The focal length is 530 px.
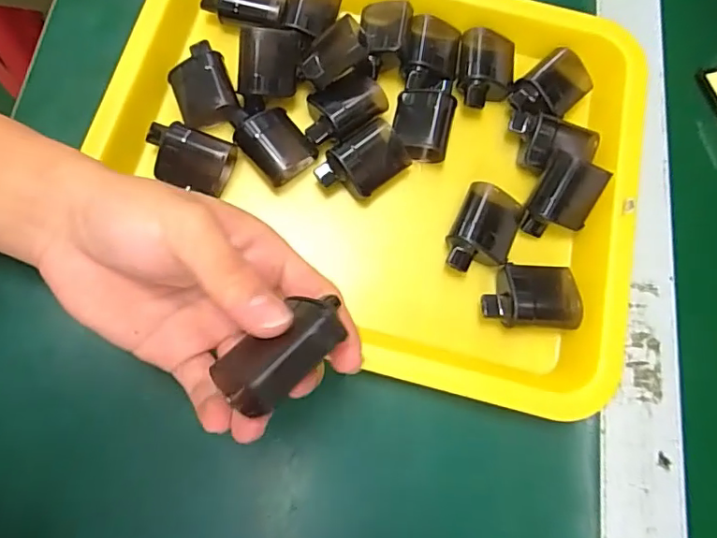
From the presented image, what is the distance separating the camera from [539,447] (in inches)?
12.82

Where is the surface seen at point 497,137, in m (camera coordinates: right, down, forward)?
(0.095, -0.092, 0.360)

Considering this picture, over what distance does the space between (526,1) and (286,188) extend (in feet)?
0.68

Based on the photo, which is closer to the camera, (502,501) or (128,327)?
(128,327)

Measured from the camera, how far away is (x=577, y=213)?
0.34 meters

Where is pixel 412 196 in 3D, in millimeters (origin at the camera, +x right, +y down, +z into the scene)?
(35, -49, 344)

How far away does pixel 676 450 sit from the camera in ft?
1.09

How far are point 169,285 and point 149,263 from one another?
1.42 inches

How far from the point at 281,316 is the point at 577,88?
296 millimetres

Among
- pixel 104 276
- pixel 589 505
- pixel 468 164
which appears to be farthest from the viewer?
pixel 468 164

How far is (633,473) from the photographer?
32.7 cm

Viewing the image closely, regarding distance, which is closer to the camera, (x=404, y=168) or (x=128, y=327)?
(x=128, y=327)

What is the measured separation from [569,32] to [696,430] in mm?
720

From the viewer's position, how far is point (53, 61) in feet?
1.12

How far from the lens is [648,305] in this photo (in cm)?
34.6

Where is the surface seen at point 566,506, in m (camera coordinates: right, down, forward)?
(0.115, 0.130, 0.317)

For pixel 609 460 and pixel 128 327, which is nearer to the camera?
pixel 128 327

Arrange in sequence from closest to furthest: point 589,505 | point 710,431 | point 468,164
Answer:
1. point 589,505
2. point 468,164
3. point 710,431

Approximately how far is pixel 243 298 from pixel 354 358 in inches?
1.93

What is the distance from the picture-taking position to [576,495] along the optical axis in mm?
319

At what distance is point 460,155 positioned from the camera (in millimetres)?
352

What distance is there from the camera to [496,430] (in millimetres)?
329

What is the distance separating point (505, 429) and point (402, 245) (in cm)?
12.4
